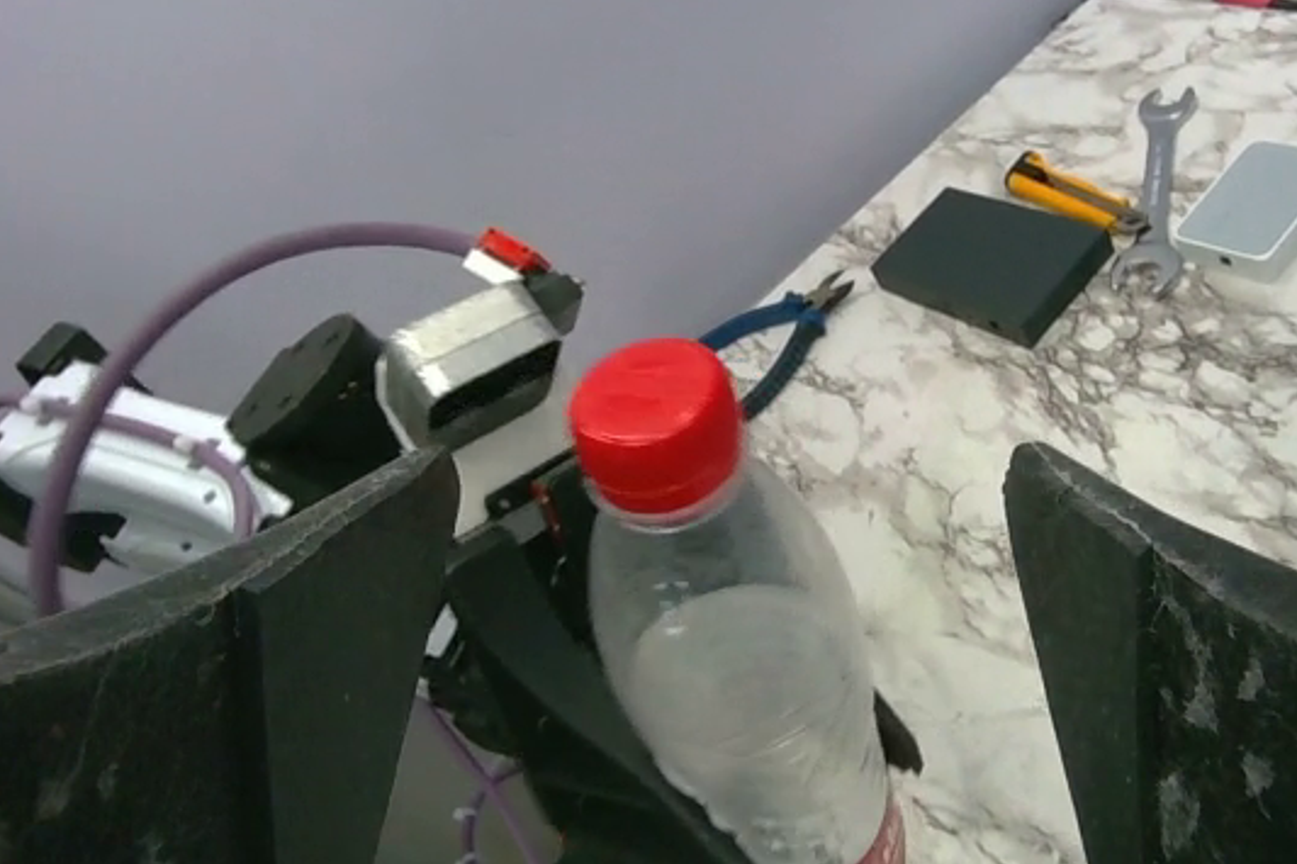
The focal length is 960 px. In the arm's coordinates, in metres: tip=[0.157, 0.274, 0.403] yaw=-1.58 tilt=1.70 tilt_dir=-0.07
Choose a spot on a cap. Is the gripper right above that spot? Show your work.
Cap: at (655, 410)
Spot straight below the gripper: below the picture
Error right in the picture ≈ -0.015 m
Error up in the picture ≈ 0.020 m
Picture right, in the arm's axes = (cos(yaw), sin(yaw)) = (cos(-1.58), sin(-1.58)) = (-0.009, -1.000)
Picture up, in the arm's axes = (-sin(yaw), cos(yaw)) = (1.000, -0.009)
Move = error right × picture right + error up × picture up = -0.015 × (-0.009, -1.000) + 0.020 × (1.000, -0.009) = (0.020, 0.015) m
Goal = tip + move = (0.157, 0.274) + (0.020, 0.015) = (0.177, 0.289) m
Length of the move = √(0.020² + 0.015²) = 0.025 m
Lined up (within 0.02 m)? 0.025 ≥ 0.02, so no
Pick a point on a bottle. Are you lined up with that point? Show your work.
Bottle: at (721, 604)
Spot straight below the gripper: below the picture
Error right in the picture ≈ -0.027 m
Error up in the picture ≈ 0.010 m
Picture right, in the arm's axes = (cos(yaw), sin(yaw)) = (cos(-1.58), sin(-1.58)) = (-0.009, -1.000)
Picture up, in the arm's axes = (-sin(yaw), cos(yaw)) = (1.000, -0.009)
Move = error right × picture right + error up × picture up = -0.027 × (-0.009, -1.000) + 0.010 × (1.000, -0.009) = (0.010, 0.027) m
Goal = tip + move = (0.157, 0.274) + (0.010, 0.027) = (0.167, 0.301) m
Length of the move = √(0.010² + 0.027²) = 0.029 m
Lined up (within 0.02 m)? 0.029 ≥ 0.02, so no
